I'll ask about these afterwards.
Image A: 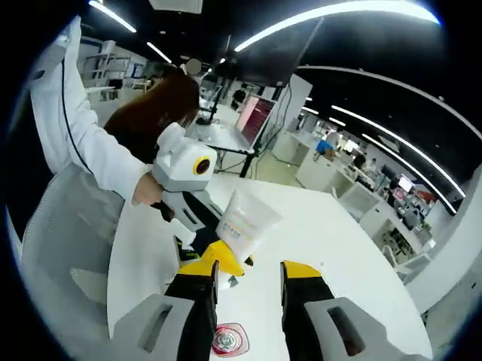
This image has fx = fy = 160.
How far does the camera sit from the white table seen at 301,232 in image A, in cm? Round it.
Approximately 57 cm.
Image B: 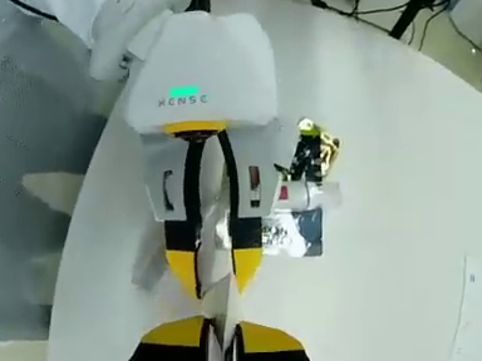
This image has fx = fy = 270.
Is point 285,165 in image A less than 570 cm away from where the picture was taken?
Yep.
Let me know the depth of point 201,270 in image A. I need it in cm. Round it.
Approximately 9 cm.
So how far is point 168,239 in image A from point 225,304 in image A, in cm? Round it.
Approximately 20 cm.
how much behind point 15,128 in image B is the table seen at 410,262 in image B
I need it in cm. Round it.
Approximately 7 cm.
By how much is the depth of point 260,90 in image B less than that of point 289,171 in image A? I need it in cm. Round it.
350 cm.
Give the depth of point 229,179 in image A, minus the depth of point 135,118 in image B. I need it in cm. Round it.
59 cm.
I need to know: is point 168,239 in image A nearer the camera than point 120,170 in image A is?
Nope.
